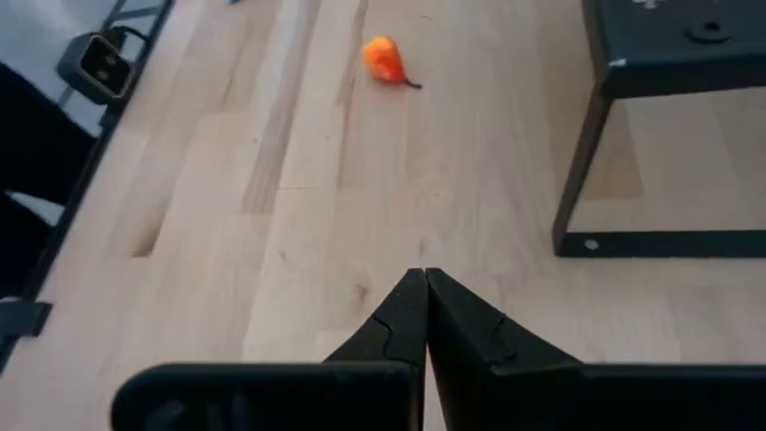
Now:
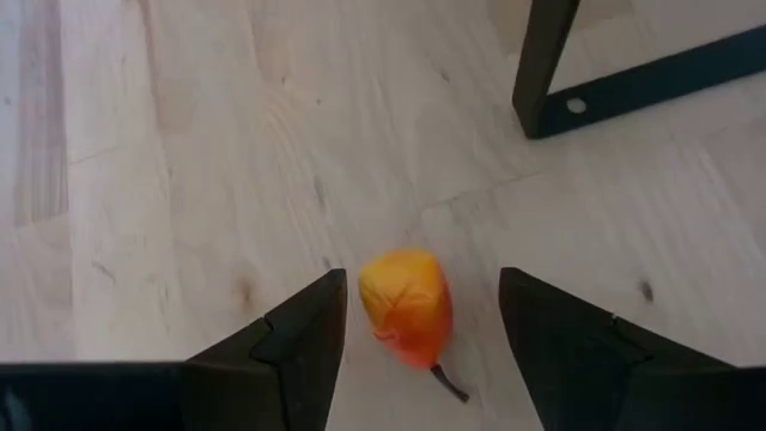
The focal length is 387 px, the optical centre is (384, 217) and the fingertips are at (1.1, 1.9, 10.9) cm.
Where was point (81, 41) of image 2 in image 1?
[306, 118]
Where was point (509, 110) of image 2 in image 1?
[549, 236]
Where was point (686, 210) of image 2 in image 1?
[643, 328]
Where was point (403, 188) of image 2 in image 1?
[472, 261]
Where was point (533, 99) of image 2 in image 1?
[560, 231]
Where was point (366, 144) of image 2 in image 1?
[457, 229]
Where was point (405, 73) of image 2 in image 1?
[492, 196]
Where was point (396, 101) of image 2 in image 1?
[483, 210]
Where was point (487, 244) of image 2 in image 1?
[512, 309]
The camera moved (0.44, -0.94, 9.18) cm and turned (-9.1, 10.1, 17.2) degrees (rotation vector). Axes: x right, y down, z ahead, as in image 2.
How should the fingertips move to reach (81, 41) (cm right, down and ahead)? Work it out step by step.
Match in image 1: (306, 118)
Lens distortion: small
With the camera's turn undone = (306, 118) rotated by (9.1, -10.1, -17.2) degrees = (187, 84)
Disparity in x = 187 − 81 = 106 px
Pixels from centre = 187 − 384 = -197 px
Depth = (focal length × move right − pixels from centre × move ahead) ÷ disparity = (387 × 0.44 − (-197) × 9.18) ÷ 106 = (170.28 − (-1808.46)) ÷ 106 = 1978.74 ÷ 106 = 18.7 cm
Right of the camera ≈ -14.8 cm
Down from the camera ≈ -8.6 cm
From the fingertips = (right, down, depth) − fingertips = (-14.8, -8.6, 18.7) − (1.1, 1.9, 10.9) = (-15.9, -10.5, 7.8) cm
Is that point where the fingertips would close? no
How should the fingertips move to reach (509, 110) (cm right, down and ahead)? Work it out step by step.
Match in image 1: (549, 236)
Lens distortion: small
With the camera's turn undone = (549, 236) rotated by (9.1, -10.1, -17.2) degrees = (465, 138)
Disparity in x = 465 − 509 = -44 px
Pixels from centre = 465 − 384 = 81 px
Depth = (focal length × move right − pixels from centre × move ahead) ÷ disparity = (387 × 0.44 − 81 × 9.18) ÷ (-44) = (170.28 − 743.58) ÷ (-44) = -573.3 ÷ (-44) = 13.0 cm
Right of the camera = (x − centre x) × depth ÷ focal length = (509 − 384) × 13.0 ÷ 387 = 4.2 cm
Down from the camera = (y − centre y) × depth ÷ focal length = (110 − 217) × 13.0 ÷ 387 = -3.6 cm
From the fingertips = (right, down, depth) − fingertips = (4.2, -3.6, 13.0) − (1.1, 1.9, 10.9) = (3.1, -5.5, 2.1) cm
Is that point where the fingertips would close? no
